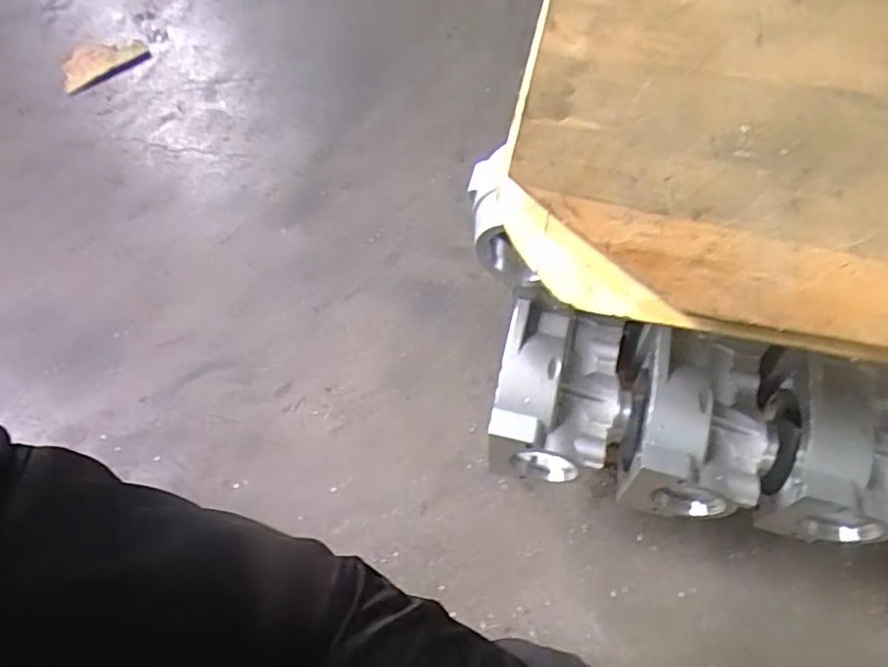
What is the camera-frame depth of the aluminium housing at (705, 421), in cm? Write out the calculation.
Edges: (694, 333), (694, 517)
Actual size across the view ≈ 20.7 cm
Size in the image = 517 - 333 = 184 px
Focal length ≈ 640 px
Distance = focal length × actual size / size in the image = 640 × 20.7 / 184 = 72.0 cm
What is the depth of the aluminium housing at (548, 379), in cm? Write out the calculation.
Edges: (575, 312), (542, 480)
Actual size across the view ≈ 19.7 cm
Size in the image = √((575 - 542)² + (480 - 312)²) = 171 px
Distance = focal length × actual size / size in the image = 640 × 19.7 / 171 = 73.7 cm
